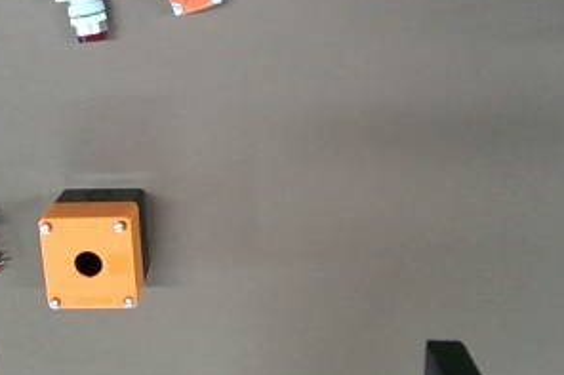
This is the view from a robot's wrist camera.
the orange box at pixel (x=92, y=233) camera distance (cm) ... 56.6
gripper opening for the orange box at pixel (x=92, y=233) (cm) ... 7.9
